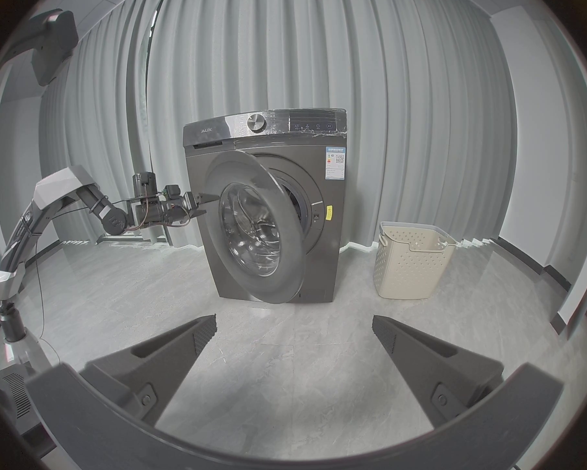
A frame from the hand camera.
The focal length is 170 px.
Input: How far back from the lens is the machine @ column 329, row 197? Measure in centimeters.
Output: 58.4 centimeters
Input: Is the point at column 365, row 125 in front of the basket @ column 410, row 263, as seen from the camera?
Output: No
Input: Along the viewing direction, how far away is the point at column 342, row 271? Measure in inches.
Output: 41.8 inches
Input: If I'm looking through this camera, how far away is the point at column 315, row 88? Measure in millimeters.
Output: 817 millimeters
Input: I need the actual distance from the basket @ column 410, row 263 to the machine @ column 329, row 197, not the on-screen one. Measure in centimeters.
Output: 50.9 centimeters
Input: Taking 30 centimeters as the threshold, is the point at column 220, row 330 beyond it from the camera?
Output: Yes
